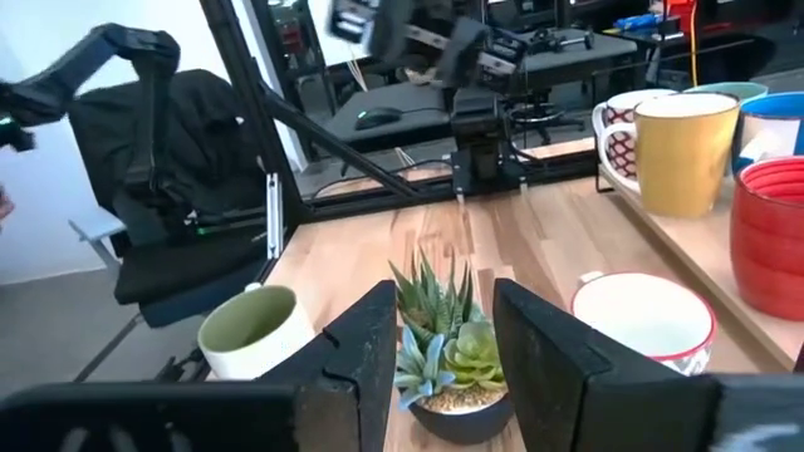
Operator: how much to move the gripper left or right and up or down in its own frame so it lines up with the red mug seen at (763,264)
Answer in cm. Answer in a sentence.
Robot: In the gripper's own frame, pointing the fingers straight at the red mug seen at (763,264) calls for a shift of 24.6 cm to the right and 7.2 cm down.
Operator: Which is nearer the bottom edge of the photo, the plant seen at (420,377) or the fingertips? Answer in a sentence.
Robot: The plant seen at (420,377) is closer to the bottom edge than the fingertips.
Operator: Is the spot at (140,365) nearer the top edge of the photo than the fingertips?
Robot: No.
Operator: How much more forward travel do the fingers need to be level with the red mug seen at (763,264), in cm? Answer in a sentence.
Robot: The along-axis distance from the fingertips to the red mug seen at (763,264) works out to 16.9 cm.
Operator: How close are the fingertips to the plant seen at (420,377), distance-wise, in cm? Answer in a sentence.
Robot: The straight-line distance between the gripper tips and the plant seen at (420,377) is 19.9 cm.
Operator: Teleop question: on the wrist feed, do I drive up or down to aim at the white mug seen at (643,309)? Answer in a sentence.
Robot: In my own camera frame, to point at the white mug seen at (643,309) I have to go down.
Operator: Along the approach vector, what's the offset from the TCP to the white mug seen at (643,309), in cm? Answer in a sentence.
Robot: Ignoring sideways offset, the white mug seen at (643,309) is ahead of the fingertips along the approach axis by 16.4 cm.
